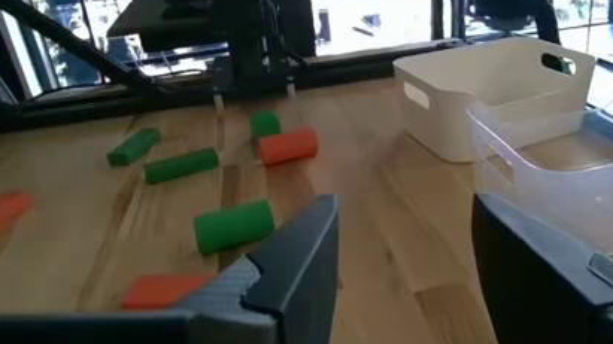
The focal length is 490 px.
**Question:** Would it be wrong to deny that the green cylinder at (x=231, y=227) is to the right of the green bar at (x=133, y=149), from the camera's perspective?
**Answer:** yes

**Question:** Consider two statements: the green bar is to the right of the green cylinder at (x=231, y=227), and the green bar is to the left of the green cylinder at (x=231, y=227). Which statement fails, the second claim or the first claim?
**Answer:** the first claim

**Question:** Suppose the green cylinder at (x=231, y=227) and the green bar were shifted, keeping their distances from the camera, so it looked straight through both. Which would be at the back, the green bar or the green cylinder at (x=231, y=227)?
**Answer:** the green bar

**Question:** Is it correct to say that the green cylinder at (x=231, y=227) sits farther from the camera than the green bar?
**Answer:** no

**Question:** Sweeping your gaze down the frame from its upper edge, which would you notice first, the green bar or the green cylinder at (x=231, y=227)?
**Answer:** the green bar

